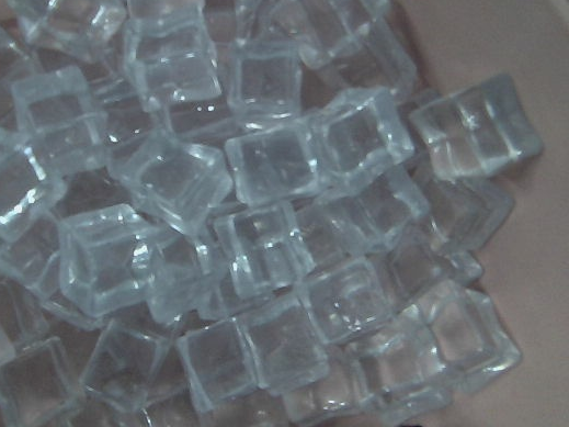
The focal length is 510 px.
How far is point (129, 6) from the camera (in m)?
0.155
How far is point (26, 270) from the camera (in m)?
0.160
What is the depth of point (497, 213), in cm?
16.5
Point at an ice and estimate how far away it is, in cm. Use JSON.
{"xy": [475, 130], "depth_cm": 15.6}
